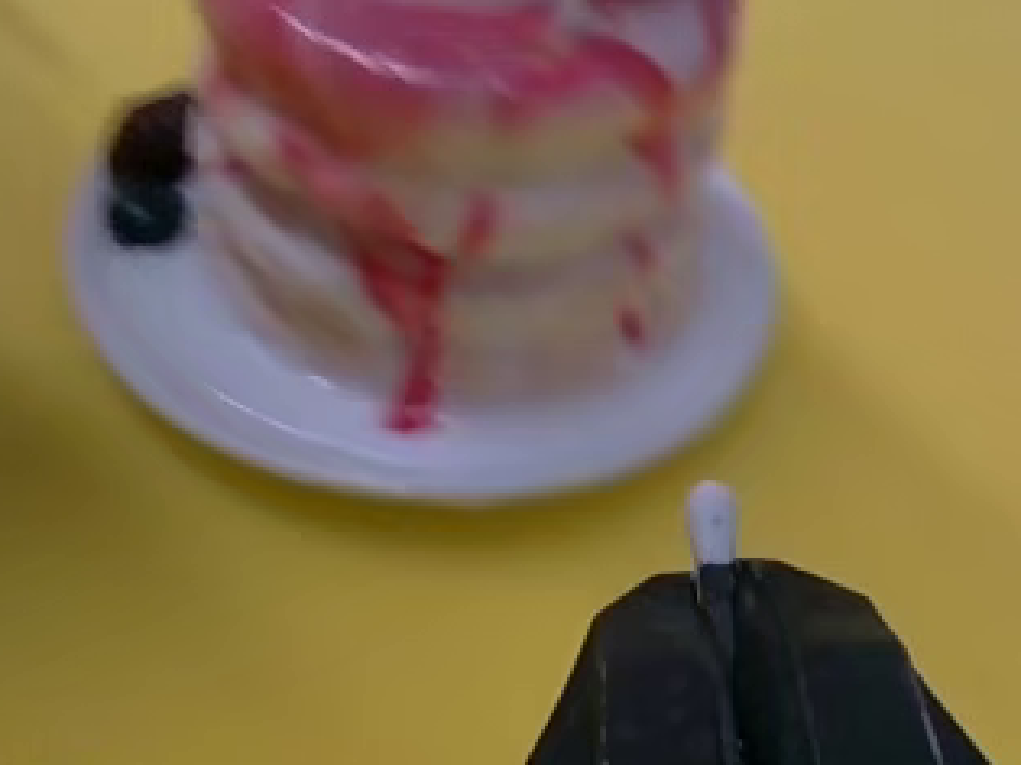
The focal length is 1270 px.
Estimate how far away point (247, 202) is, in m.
0.186
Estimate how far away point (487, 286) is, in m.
0.179
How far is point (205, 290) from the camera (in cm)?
20.2
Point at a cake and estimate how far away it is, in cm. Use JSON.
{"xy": [471, 11], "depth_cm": 16.0}
